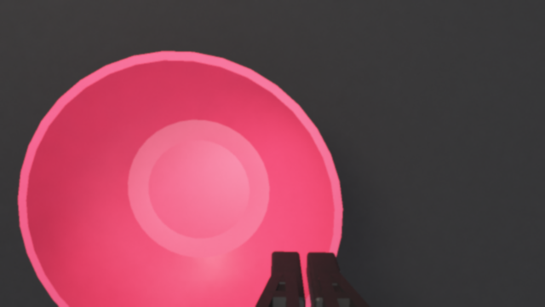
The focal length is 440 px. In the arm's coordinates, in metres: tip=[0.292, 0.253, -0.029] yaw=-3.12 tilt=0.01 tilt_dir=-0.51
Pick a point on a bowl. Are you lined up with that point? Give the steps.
Bowl: at (174, 186)
Where the gripper would land: (297, 218)
Gap right in the image ≈ -0.057 m
Gap up in the image ≈ 0.010 m
Image right, in the arm's axes = (cos(yaw), sin(yaw)) = (cos(-3.12), sin(-3.12)) = (-1.000, -0.022)
Image up, in the arm's axes = (-sin(yaw), cos(yaw)) = (0.022, -1.000)
Move = gap right × image right + gap up × image up = -0.057 × (-1.000, -0.022) + 0.010 × (0.022, -1.000) = (0.057, -0.009) m
New position = tip + move = (0.292, 0.253) + (0.057, -0.009) = (0.349, 0.244) m
Length of the move = √(0.057² + (-0.009)²) = 0.058 m
Lined up (within 0.02 m)? 0.058 ≥ 0.02, so no
